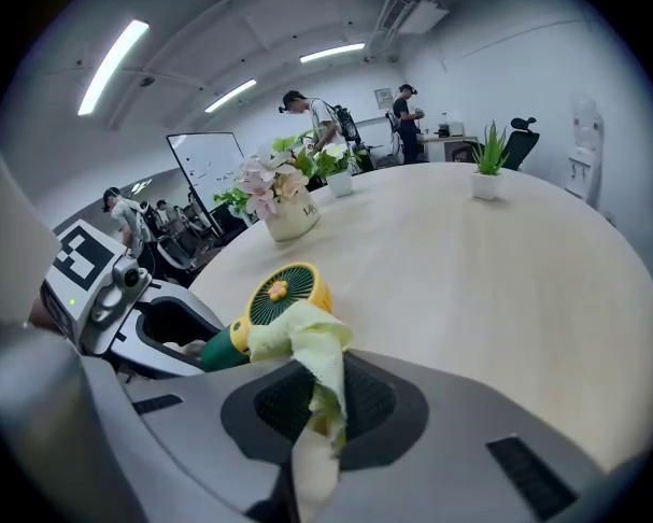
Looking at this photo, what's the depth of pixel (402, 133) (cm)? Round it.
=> 232 centimeters
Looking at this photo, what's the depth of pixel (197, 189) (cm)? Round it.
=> 137 centimeters
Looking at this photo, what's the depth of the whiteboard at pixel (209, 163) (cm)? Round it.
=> 153 centimeters
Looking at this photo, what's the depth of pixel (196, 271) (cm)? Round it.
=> 264 centimeters
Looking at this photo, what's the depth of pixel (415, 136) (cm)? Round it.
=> 229 centimeters
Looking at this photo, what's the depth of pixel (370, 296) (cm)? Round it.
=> 16 centimeters
